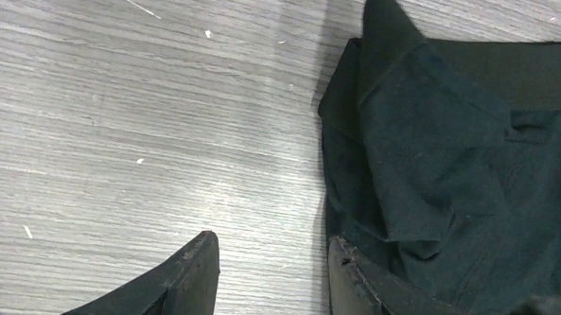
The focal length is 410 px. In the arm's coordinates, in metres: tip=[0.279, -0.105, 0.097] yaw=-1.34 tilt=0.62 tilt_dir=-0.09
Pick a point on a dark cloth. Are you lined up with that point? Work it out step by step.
Dark cloth: pixel (458, 142)
Going straight down, the gripper lands at: (240, 183)
Error right in the picture ≈ 0.113 m
Error up in the picture ≈ 0.024 m
Picture right, in the arm's axes = (cos(yaw), sin(yaw)) = (cos(-1.34), sin(-1.34)) = (0.229, -0.973)
Picture up, in the arm's axes = (-sin(yaw), cos(yaw)) = (0.973, 0.229)
Move = error right × picture right + error up × picture up = 0.113 × (0.229, -0.973) + 0.024 × (0.973, 0.229) = (0.049, -0.104) m
Goal = tip + move = (0.279, -0.105) + (0.049, -0.104) = (0.328, -0.209) m
Distance to move = √(0.049² + (-0.104)²) = 0.115 m
Lined up (within 0.02 m)? 0.115 ≥ 0.02, so no
